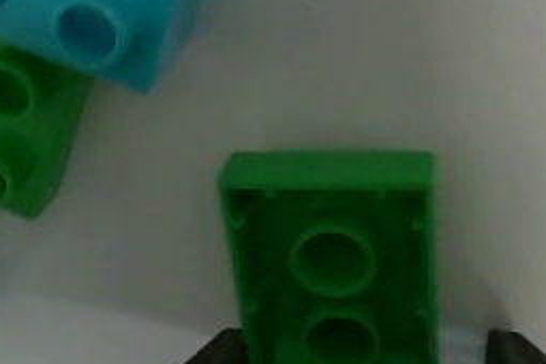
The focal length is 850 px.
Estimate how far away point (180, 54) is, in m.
0.123
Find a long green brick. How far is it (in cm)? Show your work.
Location: (328, 228)
Opposite edges: (243, 320), (436, 316)
Size in pixels = sqrt((436 - 243)**2 + (320 - 316)**2) = 193 px
True size ~ 2.9 cm
Distance = focal length * true size / size in pixels = 850 * 2.9 / 193 = 12.8 cm
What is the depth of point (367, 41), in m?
0.121
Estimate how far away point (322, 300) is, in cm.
13.0
